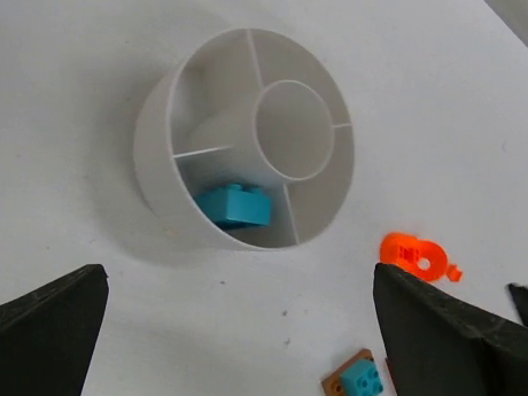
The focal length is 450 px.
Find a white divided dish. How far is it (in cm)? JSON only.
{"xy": [249, 111], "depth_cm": 26.4}
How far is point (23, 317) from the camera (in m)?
0.099
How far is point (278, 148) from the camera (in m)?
0.325
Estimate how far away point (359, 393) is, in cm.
41.8
